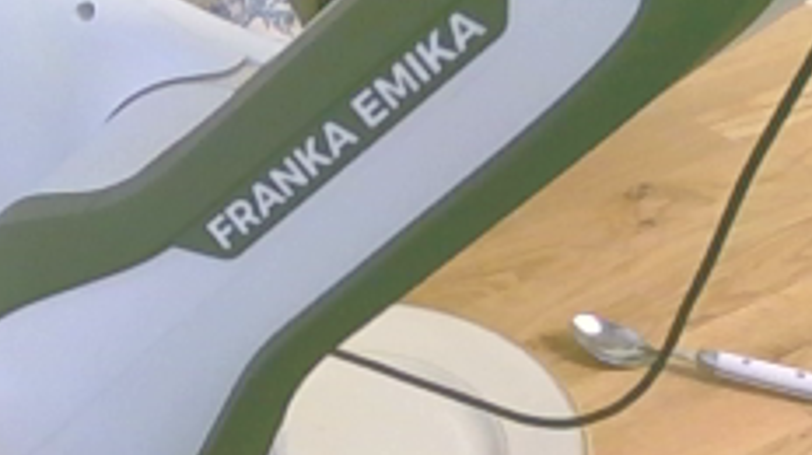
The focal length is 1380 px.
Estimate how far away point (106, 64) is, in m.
0.421
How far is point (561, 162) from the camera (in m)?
0.304
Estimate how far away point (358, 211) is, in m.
0.314
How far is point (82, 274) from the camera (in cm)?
33.4
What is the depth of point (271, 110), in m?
0.309
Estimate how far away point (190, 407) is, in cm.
34.3
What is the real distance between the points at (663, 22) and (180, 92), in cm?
17.6
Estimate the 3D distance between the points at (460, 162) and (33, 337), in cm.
11.6
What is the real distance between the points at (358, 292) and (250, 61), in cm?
13.1
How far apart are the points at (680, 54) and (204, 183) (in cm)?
11.0
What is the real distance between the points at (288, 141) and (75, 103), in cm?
14.2
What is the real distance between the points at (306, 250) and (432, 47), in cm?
5.7
